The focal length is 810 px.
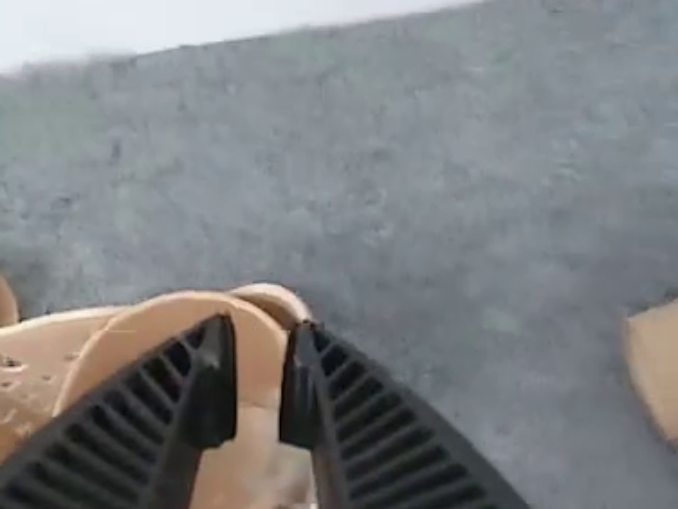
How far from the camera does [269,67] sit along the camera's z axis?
0.484 meters

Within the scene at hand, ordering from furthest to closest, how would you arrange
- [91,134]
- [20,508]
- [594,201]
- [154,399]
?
[91,134]
[594,201]
[154,399]
[20,508]

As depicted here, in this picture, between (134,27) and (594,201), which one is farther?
(134,27)

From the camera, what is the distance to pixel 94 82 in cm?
49.3

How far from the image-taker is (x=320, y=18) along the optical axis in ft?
1.633

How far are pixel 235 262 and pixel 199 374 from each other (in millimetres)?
312

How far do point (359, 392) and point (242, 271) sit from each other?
314 millimetres

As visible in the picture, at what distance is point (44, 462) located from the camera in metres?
0.095

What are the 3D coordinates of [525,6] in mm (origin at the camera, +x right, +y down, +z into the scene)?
(111, -147, 482)

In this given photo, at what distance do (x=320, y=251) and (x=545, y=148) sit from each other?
0.434 ft

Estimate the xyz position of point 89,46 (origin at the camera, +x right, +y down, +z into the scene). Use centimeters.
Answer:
(-15.7, -13.1, 50.0)

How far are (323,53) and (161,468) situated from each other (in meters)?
0.413

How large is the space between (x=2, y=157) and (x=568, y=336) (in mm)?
335

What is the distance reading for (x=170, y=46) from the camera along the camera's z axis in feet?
1.646

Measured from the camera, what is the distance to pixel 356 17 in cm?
49.9

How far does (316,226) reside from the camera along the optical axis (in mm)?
431

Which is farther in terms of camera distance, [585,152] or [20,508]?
[585,152]

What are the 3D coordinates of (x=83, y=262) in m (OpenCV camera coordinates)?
(-0.139, 0.004, 0.438)

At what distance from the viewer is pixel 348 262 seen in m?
0.419

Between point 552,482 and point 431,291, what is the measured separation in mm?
103

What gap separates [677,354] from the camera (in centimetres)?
33.0

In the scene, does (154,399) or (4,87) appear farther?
(4,87)

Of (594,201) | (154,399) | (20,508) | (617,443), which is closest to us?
(20,508)
